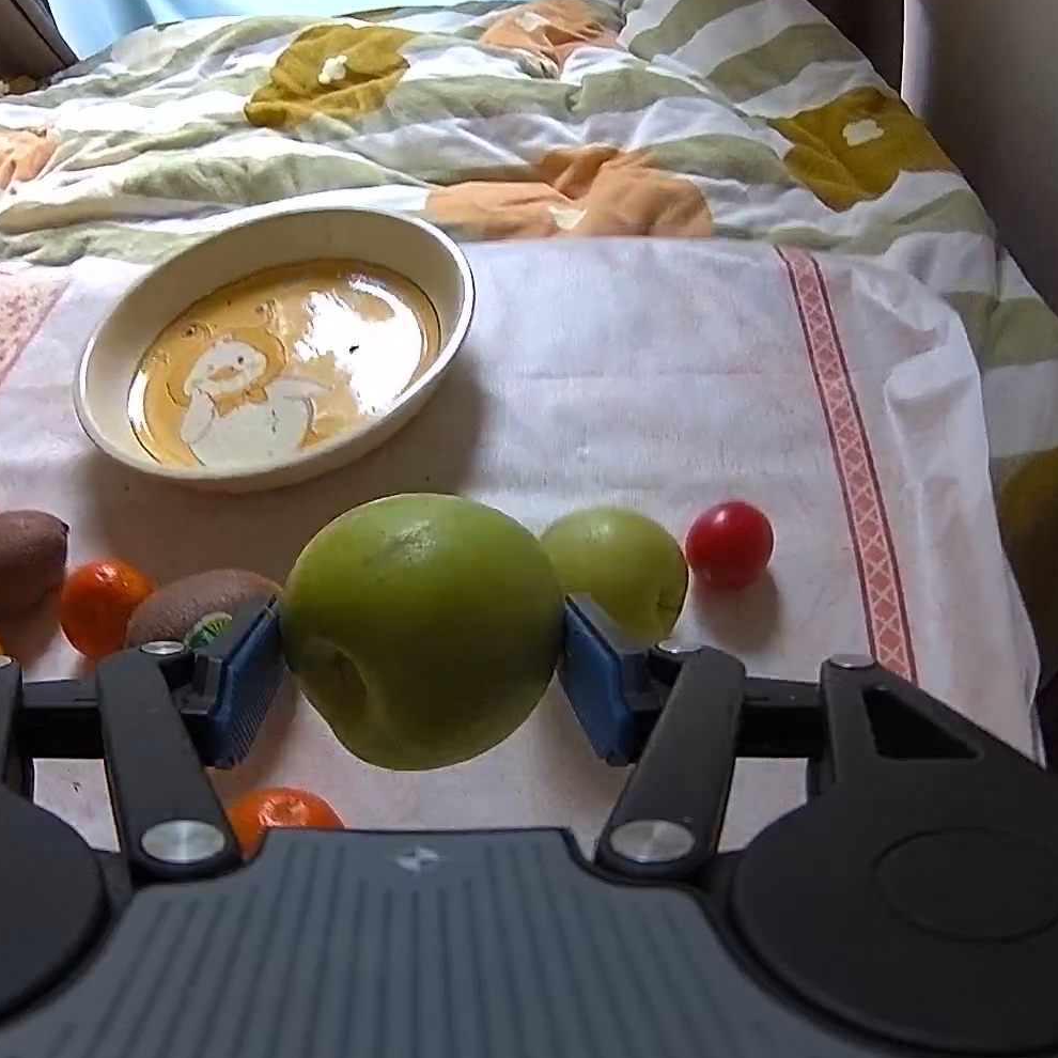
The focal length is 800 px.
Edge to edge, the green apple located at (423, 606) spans 4.6 cm.
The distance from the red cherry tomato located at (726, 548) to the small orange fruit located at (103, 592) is 22.7 cm.
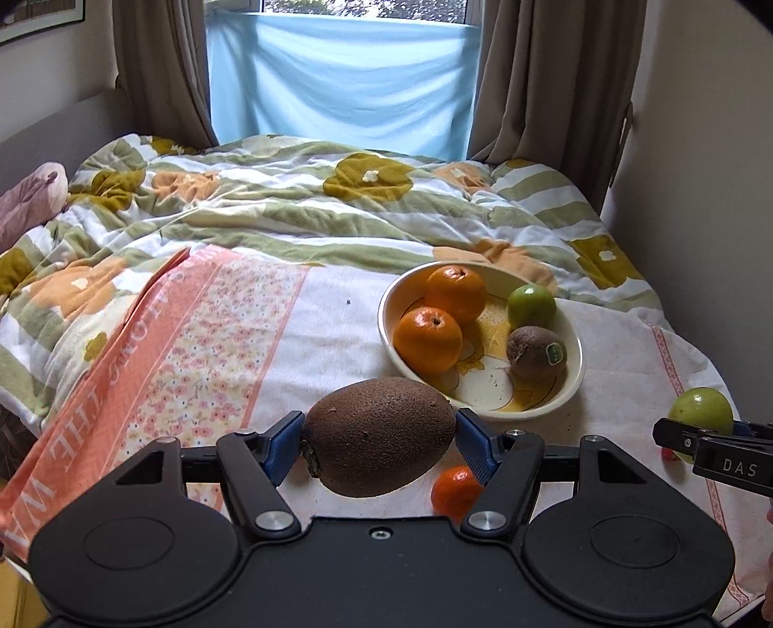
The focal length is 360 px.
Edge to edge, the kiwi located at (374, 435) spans 5.8 cm.
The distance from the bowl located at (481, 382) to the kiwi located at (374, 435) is 20.6 cm.
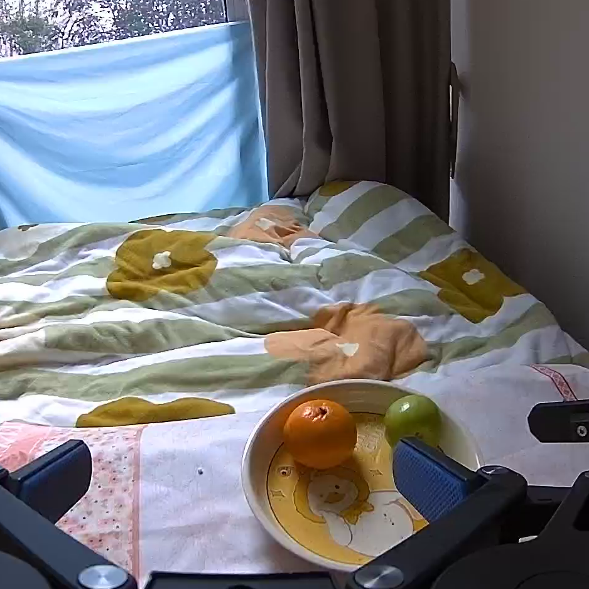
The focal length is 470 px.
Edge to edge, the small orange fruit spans 6.1 cm.
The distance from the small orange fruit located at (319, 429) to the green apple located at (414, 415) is 8.3 cm.
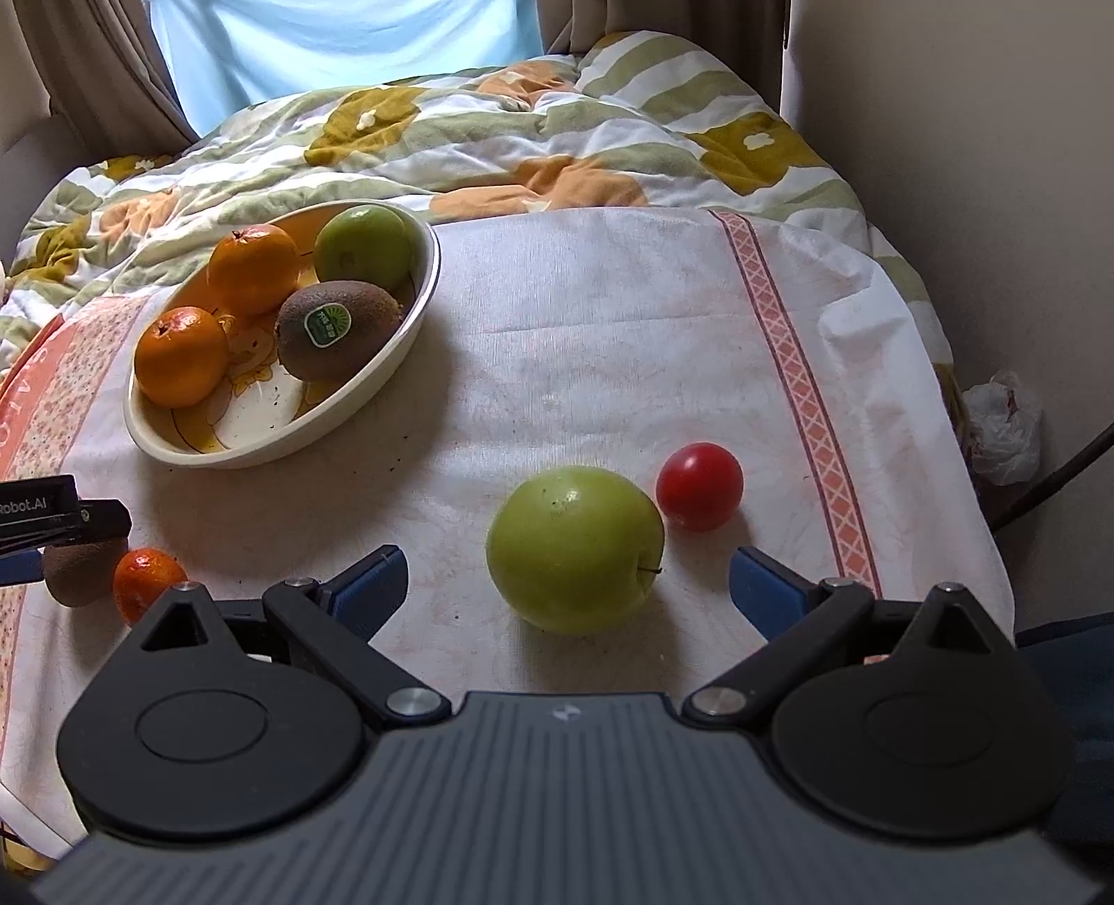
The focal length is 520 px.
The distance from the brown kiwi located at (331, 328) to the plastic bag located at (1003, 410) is 73.9 cm.
